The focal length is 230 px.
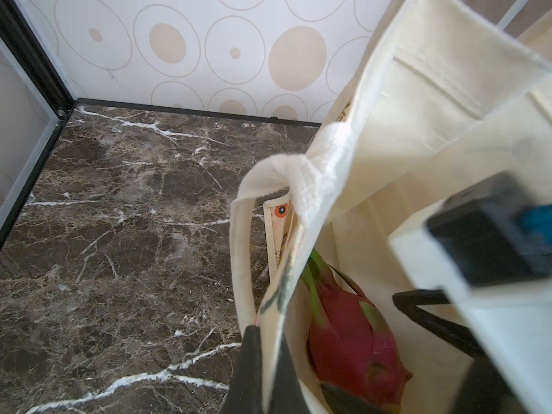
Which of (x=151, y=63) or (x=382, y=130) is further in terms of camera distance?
(x=151, y=63)

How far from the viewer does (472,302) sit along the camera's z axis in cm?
9.5

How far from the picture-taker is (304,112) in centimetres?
50.9

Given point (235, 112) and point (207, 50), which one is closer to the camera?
point (207, 50)

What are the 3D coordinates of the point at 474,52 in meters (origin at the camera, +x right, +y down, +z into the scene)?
(0.087, -0.064, 0.107)

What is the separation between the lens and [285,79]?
446mm

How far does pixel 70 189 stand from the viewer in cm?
32.4

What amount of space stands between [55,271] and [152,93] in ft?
1.082

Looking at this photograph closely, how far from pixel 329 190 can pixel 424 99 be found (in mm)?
97

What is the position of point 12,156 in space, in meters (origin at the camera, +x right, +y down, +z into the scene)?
(-0.422, -0.075, 0.345)

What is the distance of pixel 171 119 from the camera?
0.424m

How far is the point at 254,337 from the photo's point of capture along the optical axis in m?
0.081

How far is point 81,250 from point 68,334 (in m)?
0.093

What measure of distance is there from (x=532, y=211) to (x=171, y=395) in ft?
1.041

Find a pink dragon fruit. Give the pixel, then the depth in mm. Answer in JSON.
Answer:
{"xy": [350, 333], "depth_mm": 220}

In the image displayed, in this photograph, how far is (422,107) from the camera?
133mm

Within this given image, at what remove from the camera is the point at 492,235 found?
0.286 feet

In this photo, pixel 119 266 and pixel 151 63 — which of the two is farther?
pixel 151 63
